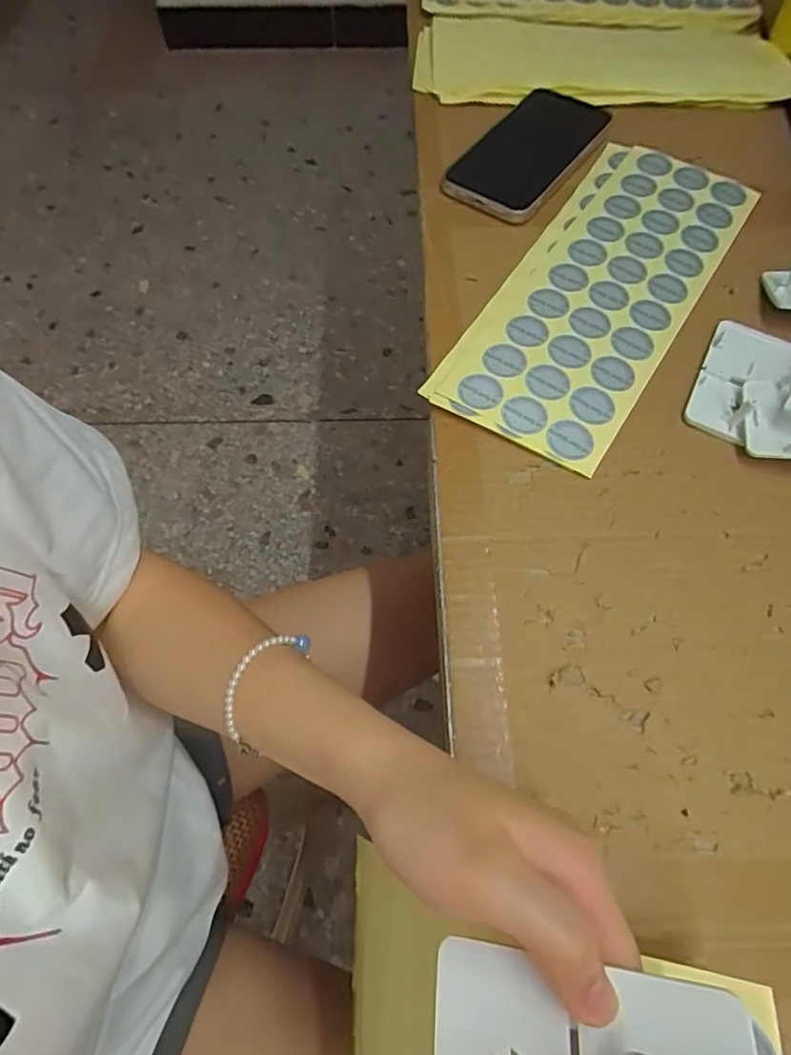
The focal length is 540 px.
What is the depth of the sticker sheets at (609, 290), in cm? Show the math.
Edge pixels: (672, 157), (503, 438)
Actual size: about 21.7 cm
Apparent size = sqrt((672 - 503)^2 + (438 - 157)^2) = 328 px
Distance = focal length * actual size / apparent size = 540 * 21.7 / 328 = 35.7 cm
